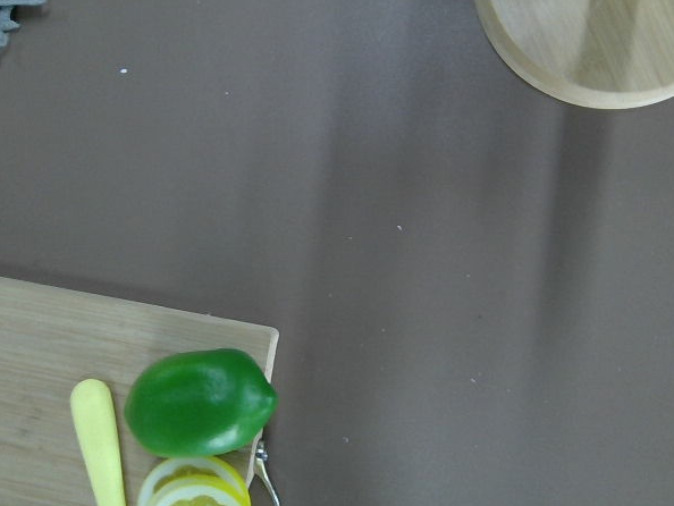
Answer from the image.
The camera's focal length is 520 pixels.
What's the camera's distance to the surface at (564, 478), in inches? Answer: Maybe 11.1 inches.
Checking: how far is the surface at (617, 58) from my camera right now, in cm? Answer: Close to 27.5 centimetres.
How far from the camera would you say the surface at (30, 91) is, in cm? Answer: Roughly 30.9 centimetres from the viewpoint.
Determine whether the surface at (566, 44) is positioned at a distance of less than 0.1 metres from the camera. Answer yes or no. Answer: No.
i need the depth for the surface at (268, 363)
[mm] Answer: 281 millimetres, roughly.
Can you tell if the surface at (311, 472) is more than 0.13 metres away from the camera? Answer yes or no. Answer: Yes.
